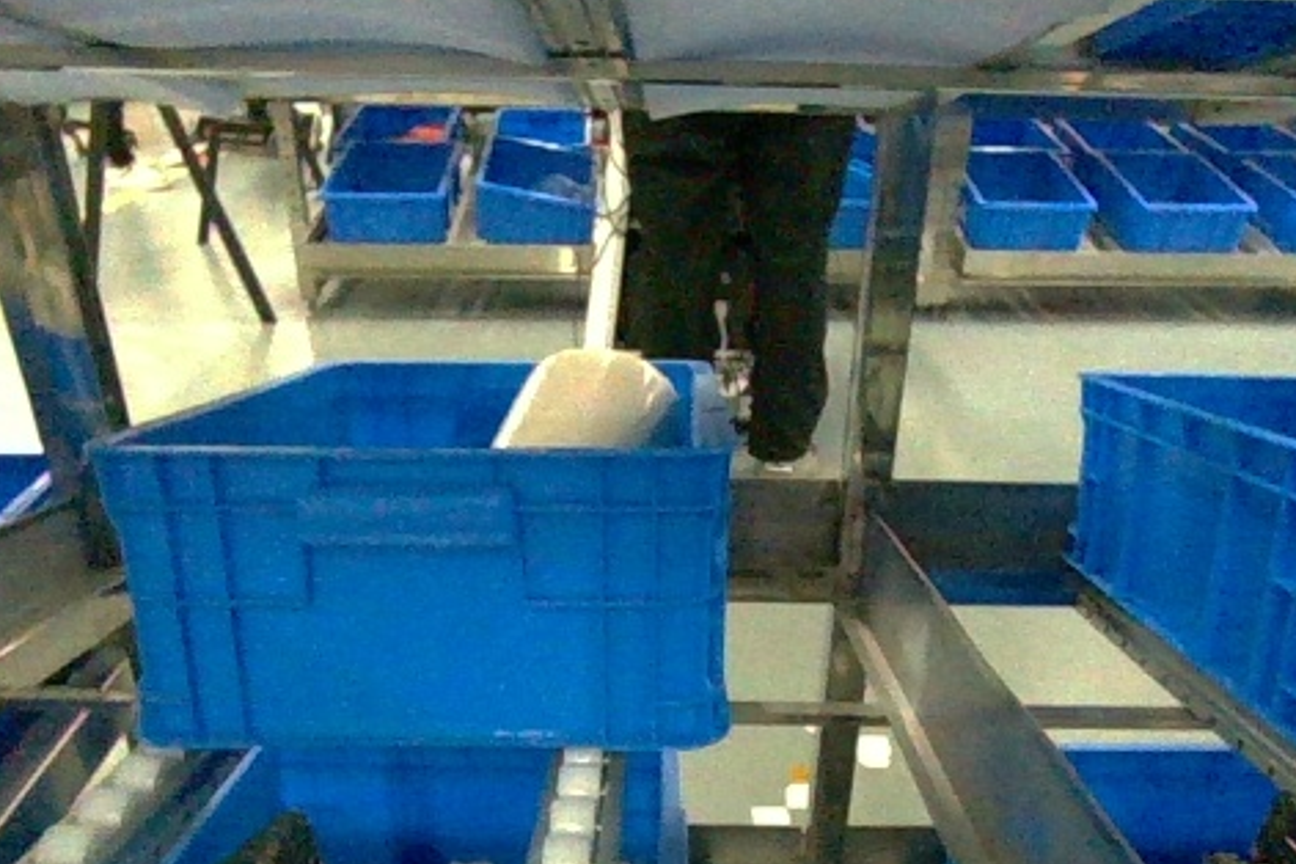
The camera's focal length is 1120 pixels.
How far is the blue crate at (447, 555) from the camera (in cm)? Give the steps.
True size: about 29.7 cm
Endpoints: (127, 555), (725, 555)
Size in pixels = 725 - 127 = 598 px
Depth = focal length * true size / size in pixels = 1120 * 29.7 / 598 = 55.6 cm
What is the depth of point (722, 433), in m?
0.715
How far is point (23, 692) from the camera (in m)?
0.765
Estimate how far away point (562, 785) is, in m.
0.572
